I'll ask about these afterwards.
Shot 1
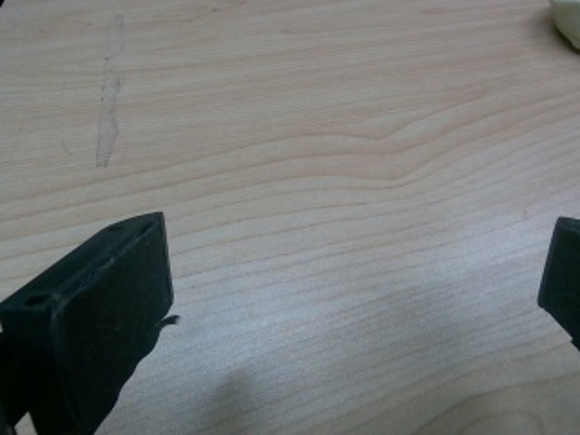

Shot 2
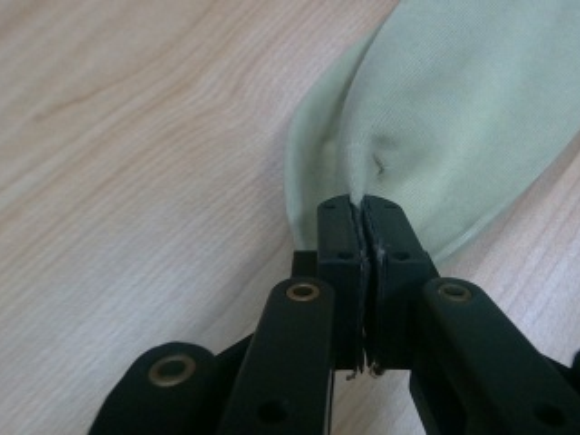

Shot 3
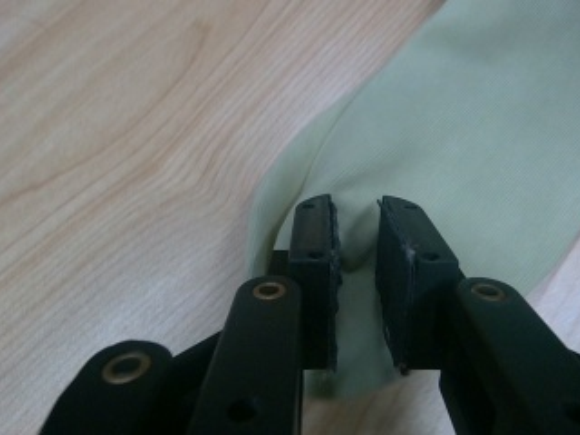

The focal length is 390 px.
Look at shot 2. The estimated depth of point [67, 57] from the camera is sixteen centimetres.
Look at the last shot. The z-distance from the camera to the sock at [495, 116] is eleven centimetres.
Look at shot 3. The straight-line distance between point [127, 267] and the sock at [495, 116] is twelve centimetres.
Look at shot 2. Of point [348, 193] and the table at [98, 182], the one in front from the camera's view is point [348, 193].
